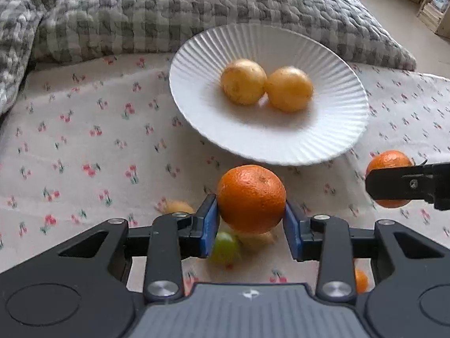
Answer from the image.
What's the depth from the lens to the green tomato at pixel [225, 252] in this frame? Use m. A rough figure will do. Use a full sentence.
The green tomato at pixel [225, 252] sits 0.20 m from the camera.
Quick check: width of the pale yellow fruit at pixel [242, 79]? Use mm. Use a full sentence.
The width across the pale yellow fruit at pixel [242, 79] works out to 48 mm.
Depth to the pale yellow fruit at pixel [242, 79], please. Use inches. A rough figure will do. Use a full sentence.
Measured from the camera, the pale yellow fruit at pixel [242, 79] is 11 in away.
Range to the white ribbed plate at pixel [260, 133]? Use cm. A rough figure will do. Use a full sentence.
The distance between the lens and the white ribbed plate at pixel [260, 133] is 28 cm.
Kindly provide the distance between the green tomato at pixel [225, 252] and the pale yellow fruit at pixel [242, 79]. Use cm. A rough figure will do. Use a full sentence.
The Euclidean distance from the green tomato at pixel [225, 252] to the pale yellow fruit at pixel [242, 79] measures 17 cm.
